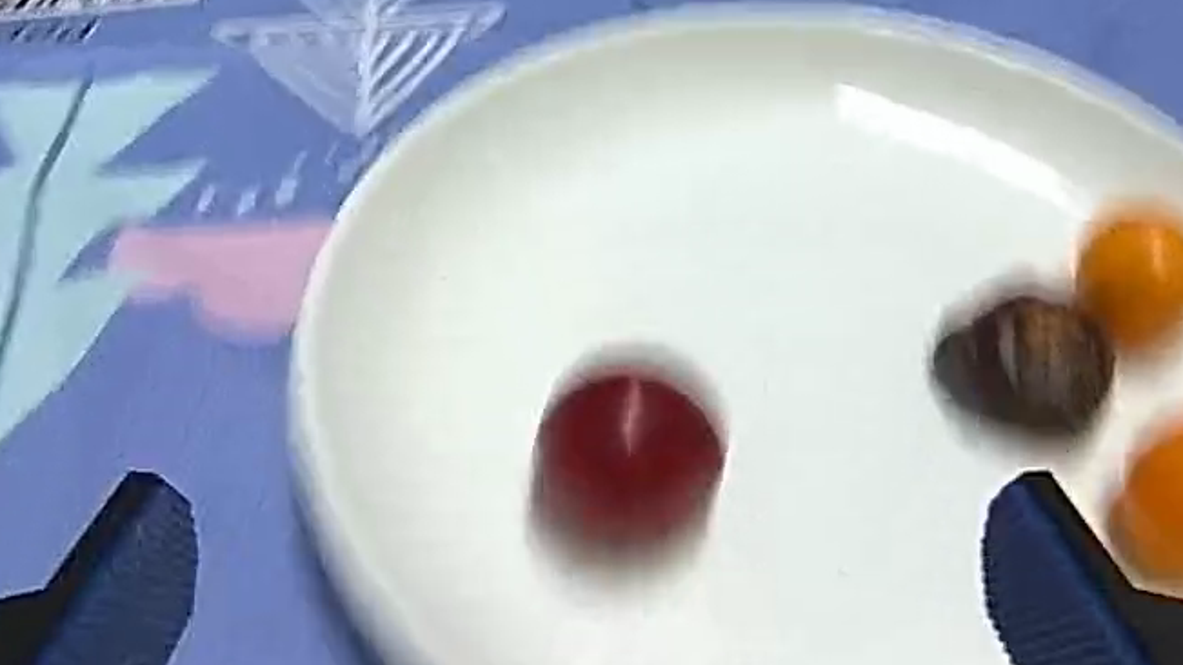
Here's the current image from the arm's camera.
Question: To bring the dark red round fruit located at (626, 462) into the middle of the view after focusing on the small orange located at (1142, 266), should I tell the operator to pan left or right?
Answer: left

Question: Numbering the items starting from the image's right edge, which gets number 1, the dark red round fruit located at (626, 462) or the small orange located at (1142, 266)?
Answer: the small orange

